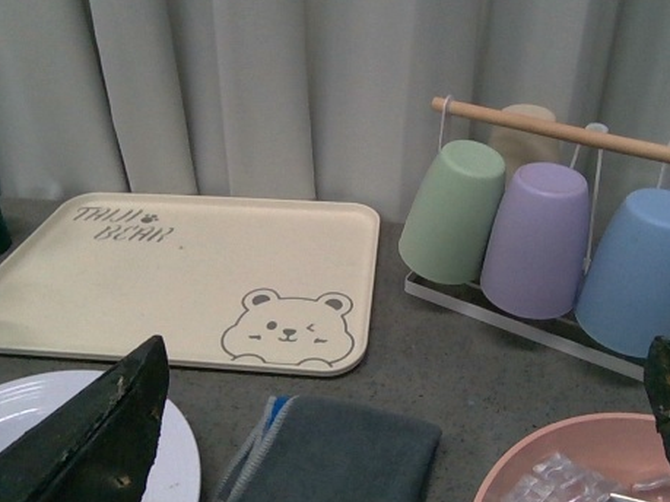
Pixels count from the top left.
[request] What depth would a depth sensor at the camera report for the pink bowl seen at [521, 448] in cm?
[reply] 29.9
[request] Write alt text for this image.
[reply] Wrist-camera view of a bear-themed tray, a rack of upside-down pastel cups and other tableware on a gray surface.
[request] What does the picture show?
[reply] A gray tabletop holds a cream tray with a bear drawing, a white plate, a folded dark cloth, a pink bowl with clear pieces in it, and a rack of pastel cups, with a gray curtain behind.
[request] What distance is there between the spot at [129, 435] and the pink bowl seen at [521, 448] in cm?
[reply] 25.8
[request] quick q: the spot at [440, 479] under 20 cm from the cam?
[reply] No
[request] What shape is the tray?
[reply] Rectangular with rounded corners
